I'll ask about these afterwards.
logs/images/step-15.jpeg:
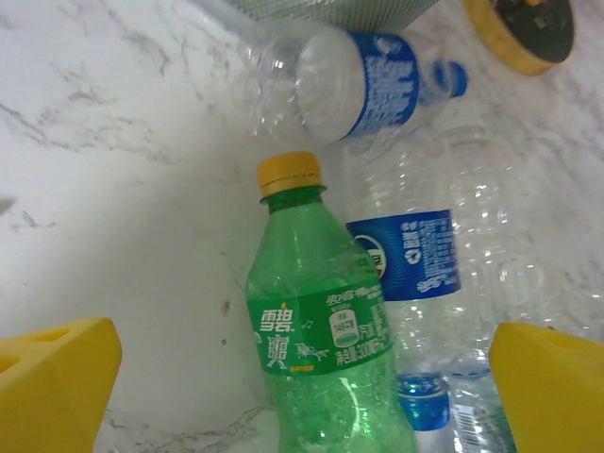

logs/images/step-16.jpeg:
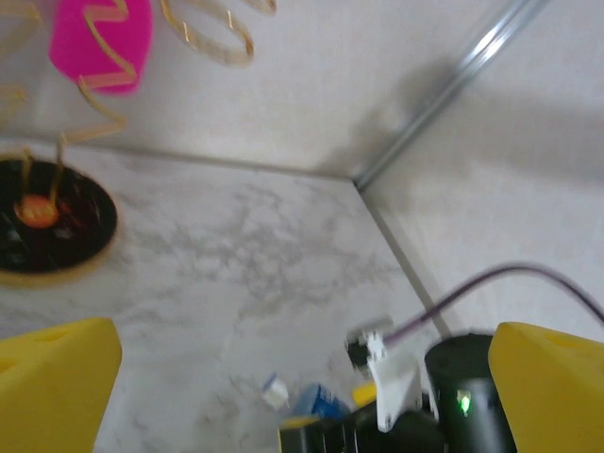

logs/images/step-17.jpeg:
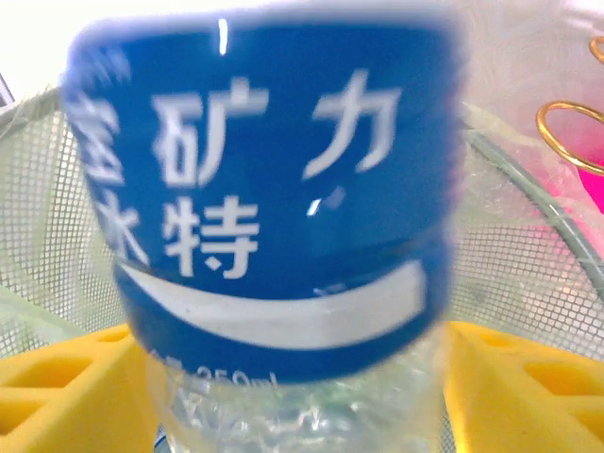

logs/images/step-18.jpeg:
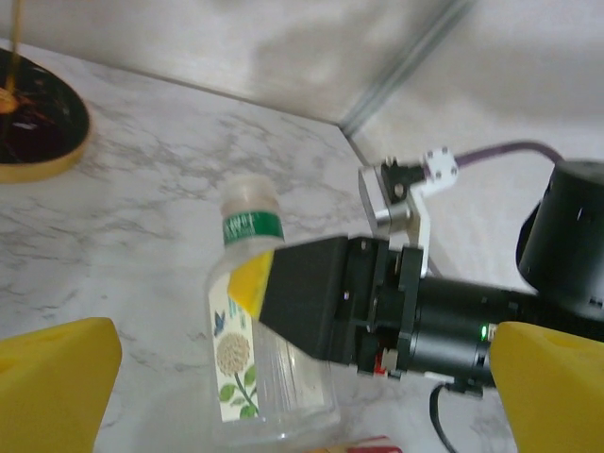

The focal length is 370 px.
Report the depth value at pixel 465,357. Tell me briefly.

Approximately 0.183 metres.

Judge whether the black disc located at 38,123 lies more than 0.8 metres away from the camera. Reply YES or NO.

NO.

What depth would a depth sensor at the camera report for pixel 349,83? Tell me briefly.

The depth is 0.707 metres.

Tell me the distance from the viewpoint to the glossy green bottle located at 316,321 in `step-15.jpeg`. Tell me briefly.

Somewhere near 0.141 metres.

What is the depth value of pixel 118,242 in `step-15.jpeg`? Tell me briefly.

Roughly 0.166 metres from the viewpoint.

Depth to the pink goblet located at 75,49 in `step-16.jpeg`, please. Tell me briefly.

It's about 0.323 metres away.

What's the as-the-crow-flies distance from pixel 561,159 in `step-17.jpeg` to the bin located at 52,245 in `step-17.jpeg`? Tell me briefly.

About 0.240 metres.

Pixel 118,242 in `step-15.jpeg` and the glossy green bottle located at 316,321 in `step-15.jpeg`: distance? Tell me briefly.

Roughly 0.096 metres in a straight line.

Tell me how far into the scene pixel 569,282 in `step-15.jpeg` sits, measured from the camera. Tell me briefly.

Approximately 0.329 metres.

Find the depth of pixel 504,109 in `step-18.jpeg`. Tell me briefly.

Around 0.599 metres.

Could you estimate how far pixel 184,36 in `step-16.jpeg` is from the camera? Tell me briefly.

0.420 metres from the camera.

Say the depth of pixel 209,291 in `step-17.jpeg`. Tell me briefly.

0.062 metres, roughly.

